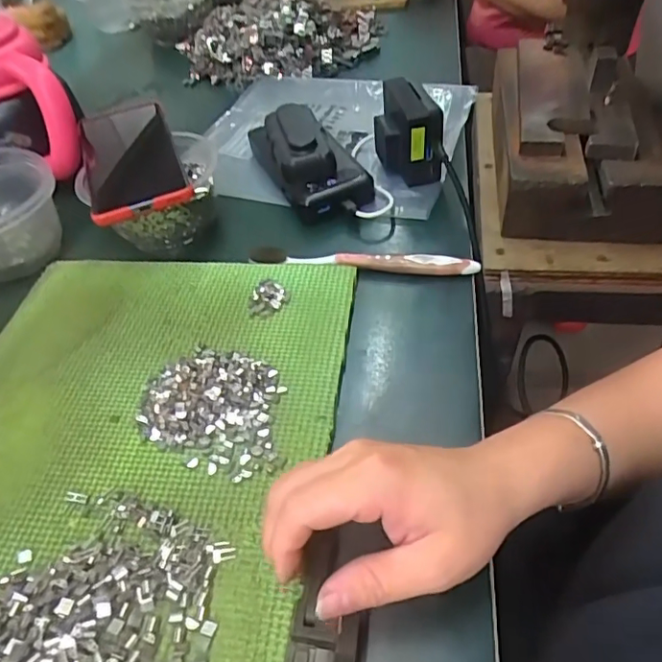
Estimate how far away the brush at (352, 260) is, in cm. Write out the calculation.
Edges: (249, 258), (481, 267)
Actual size across the view ≈ 18.3 cm
Apparent size = √((481 − 249)² + (267 − 258)²) = 232 px
Focal length ≈ 540 px
Depth = focal length × actual size ÷ apparent size = 540 × 18.3 ÷ 232 = 42.6 cm
